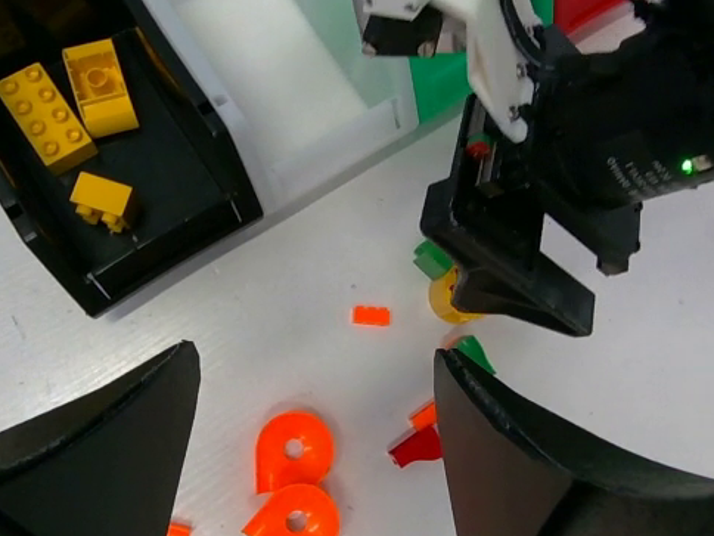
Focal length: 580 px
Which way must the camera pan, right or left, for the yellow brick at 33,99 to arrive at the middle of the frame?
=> Left.
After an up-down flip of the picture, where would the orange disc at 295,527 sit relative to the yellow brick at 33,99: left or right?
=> Right.
